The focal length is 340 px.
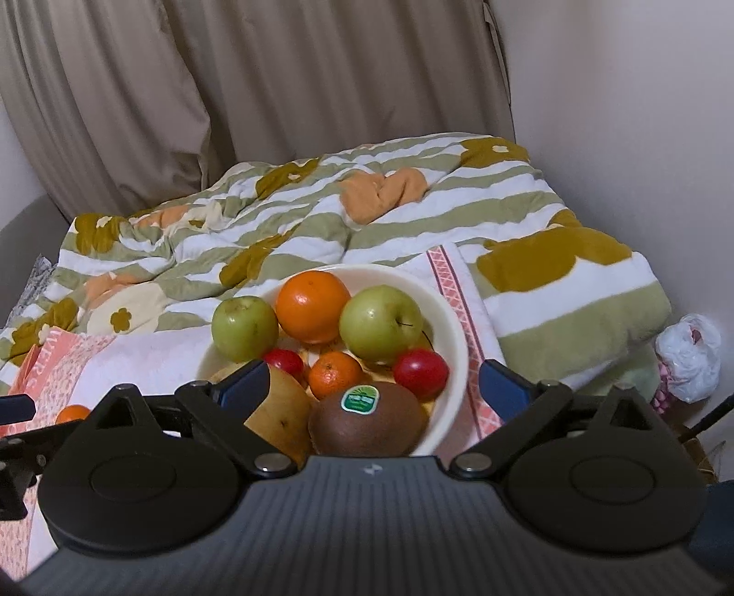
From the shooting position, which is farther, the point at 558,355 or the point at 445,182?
the point at 445,182

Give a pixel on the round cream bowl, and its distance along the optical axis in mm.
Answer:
(452, 330), 212 mm

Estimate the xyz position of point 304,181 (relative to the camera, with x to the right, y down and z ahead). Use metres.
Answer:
(-0.203, -0.309, 1.005)

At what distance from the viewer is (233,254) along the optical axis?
0.775 meters

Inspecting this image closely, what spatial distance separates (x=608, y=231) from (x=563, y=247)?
457mm

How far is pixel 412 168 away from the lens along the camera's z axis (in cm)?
81.3

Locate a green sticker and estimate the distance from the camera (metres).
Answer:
[360,400], 0.172 metres

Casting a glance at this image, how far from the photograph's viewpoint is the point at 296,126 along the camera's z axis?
48.56 inches

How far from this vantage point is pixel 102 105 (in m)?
0.917

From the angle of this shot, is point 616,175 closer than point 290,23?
Yes

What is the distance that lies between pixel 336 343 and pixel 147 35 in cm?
133.3

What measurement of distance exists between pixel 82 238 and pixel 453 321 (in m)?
1.283

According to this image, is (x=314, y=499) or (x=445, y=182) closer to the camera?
(x=314, y=499)

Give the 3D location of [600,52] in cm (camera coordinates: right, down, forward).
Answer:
(48.4, -48.5, 47.3)

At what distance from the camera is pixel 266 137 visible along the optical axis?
123.5 cm

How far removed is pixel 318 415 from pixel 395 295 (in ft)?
0.295

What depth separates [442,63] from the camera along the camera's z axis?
3.529ft

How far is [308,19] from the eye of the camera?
3.064ft

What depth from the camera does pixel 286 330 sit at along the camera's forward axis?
0.791ft
